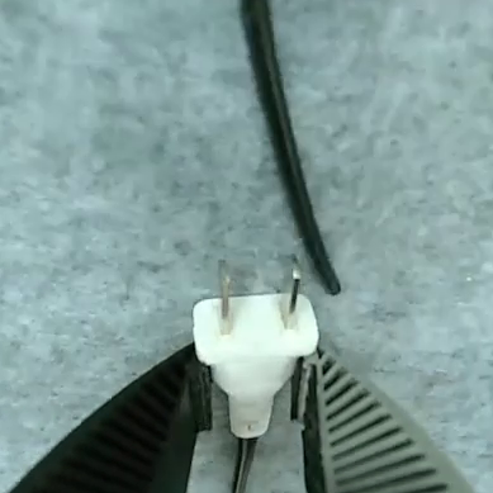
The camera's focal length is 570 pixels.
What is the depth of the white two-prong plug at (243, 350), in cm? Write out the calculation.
Physical size ≈ 2.1 cm
Edges: (197, 351), (316, 349)
Size in pixels = √((316 − 197)² + (351 − 349)²) = 119 px
Depth = focal length × physical size / size in pixels = 570 × 2.1 / 119 = 10.1 cm
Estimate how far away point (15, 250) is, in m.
0.085
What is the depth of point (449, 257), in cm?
8.7
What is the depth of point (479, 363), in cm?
10.9
